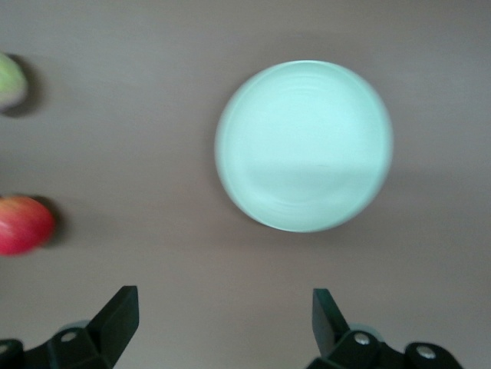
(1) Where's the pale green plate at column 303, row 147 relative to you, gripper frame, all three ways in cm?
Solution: 9.0 to the right, 8.3 up, 25.6 forward
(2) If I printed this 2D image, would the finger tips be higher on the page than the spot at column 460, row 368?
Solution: yes
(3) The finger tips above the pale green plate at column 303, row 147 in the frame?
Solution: no
